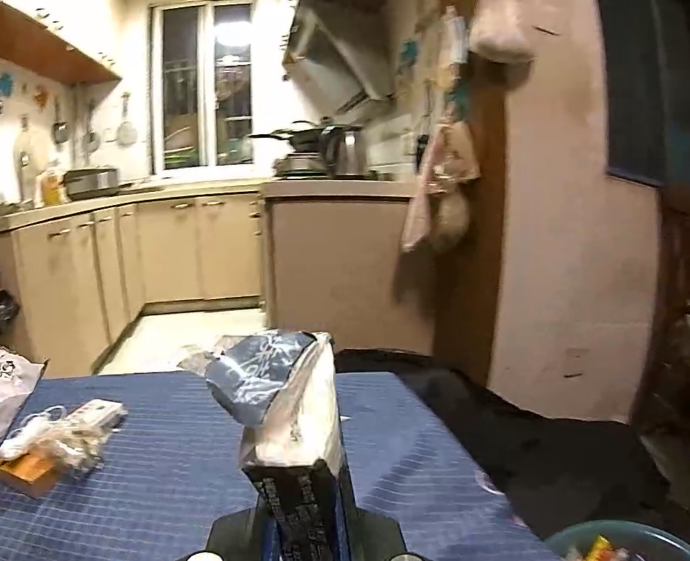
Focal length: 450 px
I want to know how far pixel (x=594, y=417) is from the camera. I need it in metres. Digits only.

1.283

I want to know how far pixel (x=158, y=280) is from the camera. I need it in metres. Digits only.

2.681

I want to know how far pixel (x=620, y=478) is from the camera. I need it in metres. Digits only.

0.893

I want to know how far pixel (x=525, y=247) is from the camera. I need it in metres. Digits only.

1.090

